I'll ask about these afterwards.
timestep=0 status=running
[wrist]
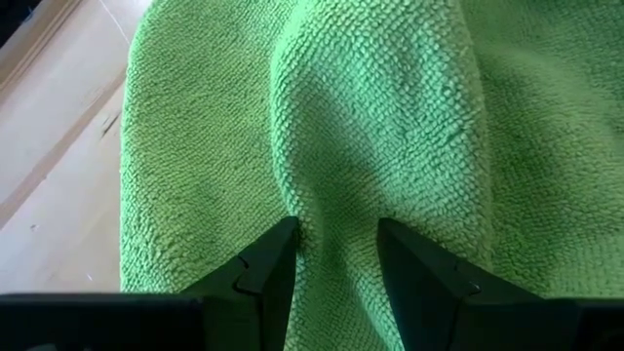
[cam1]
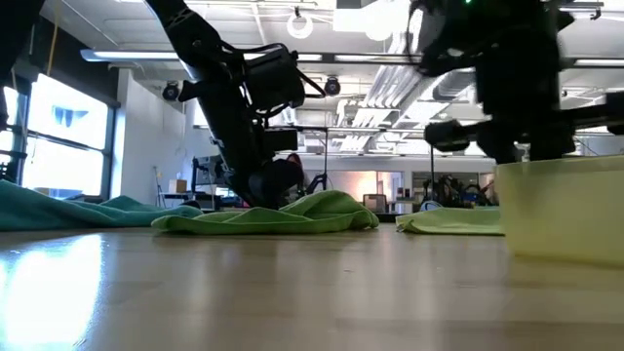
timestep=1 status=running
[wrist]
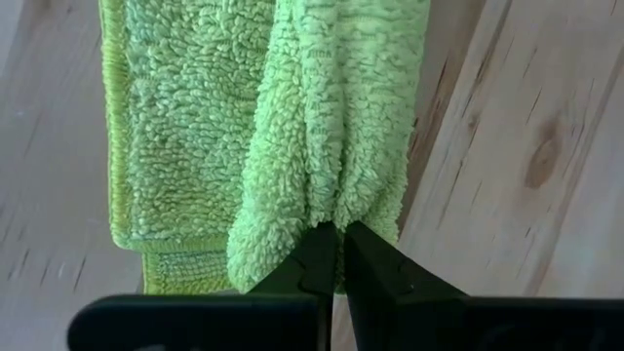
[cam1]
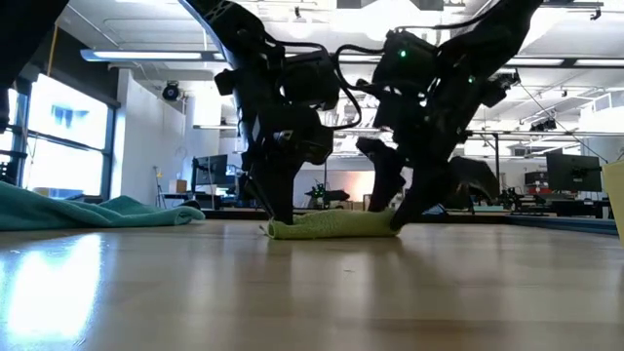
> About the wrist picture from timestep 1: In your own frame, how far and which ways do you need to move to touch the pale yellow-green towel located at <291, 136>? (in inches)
left by 0.7 in, up by 1.3 in, forward by 0.0 in
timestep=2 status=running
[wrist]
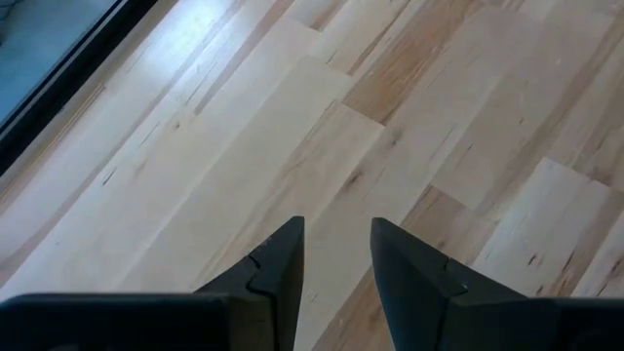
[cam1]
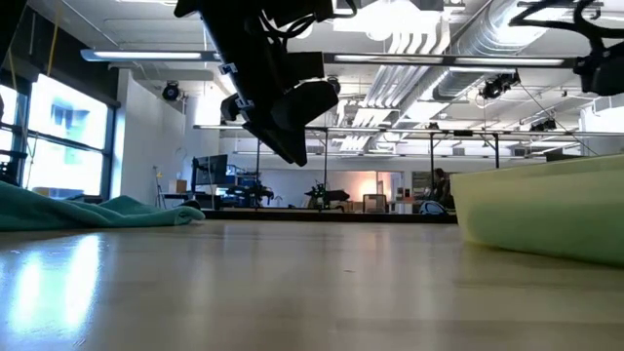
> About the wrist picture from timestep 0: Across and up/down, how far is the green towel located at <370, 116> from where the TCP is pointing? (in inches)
right by 0.4 in, up by 1.5 in
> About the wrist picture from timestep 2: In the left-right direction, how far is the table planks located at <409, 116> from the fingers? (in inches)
right by 2.1 in
